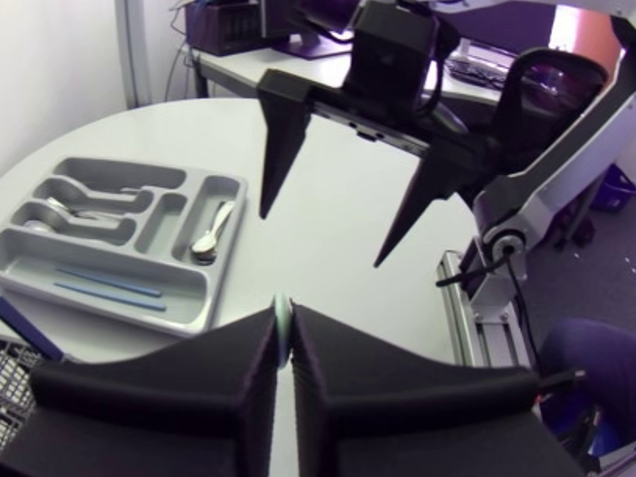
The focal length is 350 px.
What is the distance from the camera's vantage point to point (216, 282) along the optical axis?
0.39 metres

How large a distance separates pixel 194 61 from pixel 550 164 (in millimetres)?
1269

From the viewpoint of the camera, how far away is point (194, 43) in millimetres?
1149

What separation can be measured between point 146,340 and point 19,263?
0.26 m

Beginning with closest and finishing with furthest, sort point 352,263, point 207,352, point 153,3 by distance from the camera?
1. point 207,352
2. point 352,263
3. point 153,3

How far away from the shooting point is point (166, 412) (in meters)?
0.04

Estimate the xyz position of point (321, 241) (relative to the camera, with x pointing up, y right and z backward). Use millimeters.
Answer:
(-5, 5, -508)

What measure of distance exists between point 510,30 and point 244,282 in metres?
1.80

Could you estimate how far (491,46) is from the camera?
4.753ft

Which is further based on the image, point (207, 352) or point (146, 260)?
point (146, 260)

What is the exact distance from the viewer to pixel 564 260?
1596 millimetres

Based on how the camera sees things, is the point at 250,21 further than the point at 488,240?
Yes

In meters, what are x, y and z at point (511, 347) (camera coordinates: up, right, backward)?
(-0.131, 0.232, -0.363)

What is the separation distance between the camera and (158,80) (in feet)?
3.99

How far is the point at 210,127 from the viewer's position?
0.73 m

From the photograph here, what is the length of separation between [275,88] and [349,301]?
292mm

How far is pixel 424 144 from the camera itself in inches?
8.69

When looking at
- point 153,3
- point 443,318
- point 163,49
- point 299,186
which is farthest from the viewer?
point 163,49

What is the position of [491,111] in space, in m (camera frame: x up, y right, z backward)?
(0.481, 0.690, -1.209)

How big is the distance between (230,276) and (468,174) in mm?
324

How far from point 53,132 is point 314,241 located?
2.601 feet

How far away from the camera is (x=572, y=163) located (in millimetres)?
290

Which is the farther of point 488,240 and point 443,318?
point 443,318
